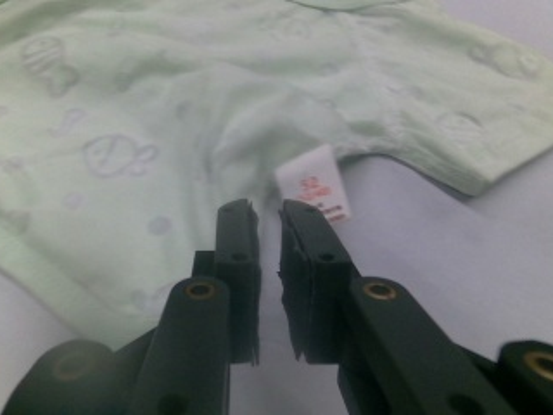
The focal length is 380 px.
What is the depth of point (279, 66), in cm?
17.6
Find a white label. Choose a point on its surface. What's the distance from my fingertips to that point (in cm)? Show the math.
Where the fingertips would meet: pixel (262, 228), depth: about 11.2 cm
White label: pixel (315, 184), depth: about 12.3 cm
Ahead = object depth - fingertip depth = 12.3 - 11.2 = 1.1 cm
Right of the fingertips: about 1.8 cm
Down from the fingertips: about -1.4 cm
Straight-line distance = sqrt(ahead^2 + right^2 + down^2) = sqrt(1.1^2 + 1.8^2 + (-1.4)^2) = 2.5 cm
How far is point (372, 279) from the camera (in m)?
0.072
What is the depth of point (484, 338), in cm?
11.6
